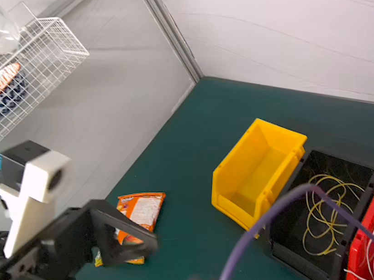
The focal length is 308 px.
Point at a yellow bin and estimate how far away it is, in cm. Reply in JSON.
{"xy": [230, 181], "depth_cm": 60.1}
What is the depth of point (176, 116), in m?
0.92
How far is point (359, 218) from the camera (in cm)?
41.8
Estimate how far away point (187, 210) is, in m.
0.66
